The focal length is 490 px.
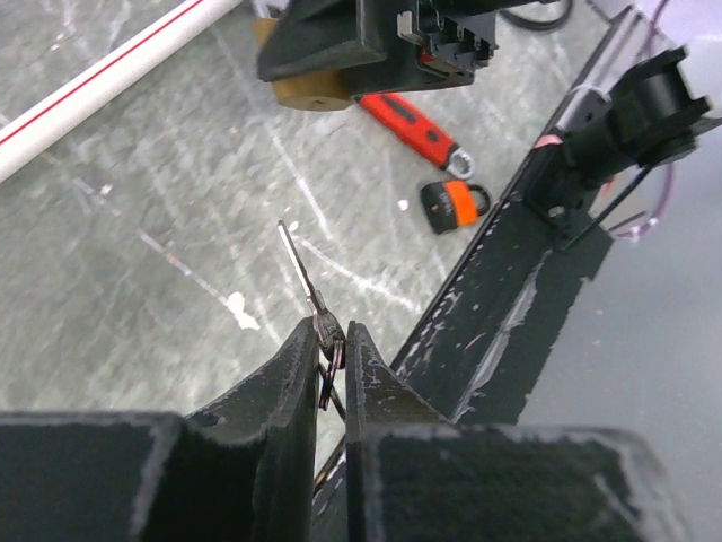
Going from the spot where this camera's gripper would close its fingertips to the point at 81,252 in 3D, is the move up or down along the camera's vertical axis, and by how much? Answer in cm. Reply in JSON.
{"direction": "up", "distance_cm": 3.1}

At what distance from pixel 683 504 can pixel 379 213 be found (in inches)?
16.30

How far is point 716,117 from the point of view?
399 mm

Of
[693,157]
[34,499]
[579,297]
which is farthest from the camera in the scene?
[693,157]

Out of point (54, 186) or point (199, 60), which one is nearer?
point (54, 186)

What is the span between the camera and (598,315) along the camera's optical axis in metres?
0.49

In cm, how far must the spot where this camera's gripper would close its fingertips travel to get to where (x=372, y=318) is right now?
25.9

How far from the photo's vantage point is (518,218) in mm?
489

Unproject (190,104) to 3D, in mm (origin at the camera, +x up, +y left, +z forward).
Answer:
(136, 140, 396)

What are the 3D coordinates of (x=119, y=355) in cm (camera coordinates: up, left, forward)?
(-5.8, 16.6, 33.1)

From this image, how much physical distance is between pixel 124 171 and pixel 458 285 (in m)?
0.29

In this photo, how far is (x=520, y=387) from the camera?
0.44 m

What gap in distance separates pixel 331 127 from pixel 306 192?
0.07m

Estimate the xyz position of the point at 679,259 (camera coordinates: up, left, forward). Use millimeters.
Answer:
(14, -369, 563)

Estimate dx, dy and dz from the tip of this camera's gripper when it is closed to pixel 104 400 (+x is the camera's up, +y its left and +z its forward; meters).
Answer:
(-0.068, 0.164, 0.172)

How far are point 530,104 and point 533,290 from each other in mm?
218

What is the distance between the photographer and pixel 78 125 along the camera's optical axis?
0.36 metres

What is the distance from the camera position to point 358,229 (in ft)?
1.39

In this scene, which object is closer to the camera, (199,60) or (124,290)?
(124,290)

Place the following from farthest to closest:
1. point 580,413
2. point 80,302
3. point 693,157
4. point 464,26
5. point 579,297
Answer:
point 693,157
point 579,297
point 580,413
point 80,302
point 464,26

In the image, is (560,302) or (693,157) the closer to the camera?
(560,302)

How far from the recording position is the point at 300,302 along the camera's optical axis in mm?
388

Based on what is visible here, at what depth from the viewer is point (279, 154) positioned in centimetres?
41.4

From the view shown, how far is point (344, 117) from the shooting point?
447 mm

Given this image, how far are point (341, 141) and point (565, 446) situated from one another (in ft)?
1.40

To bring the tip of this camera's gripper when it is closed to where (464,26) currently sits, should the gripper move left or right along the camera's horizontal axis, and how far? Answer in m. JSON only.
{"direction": "right", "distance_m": 0.054}

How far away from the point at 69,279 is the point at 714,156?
0.75 metres
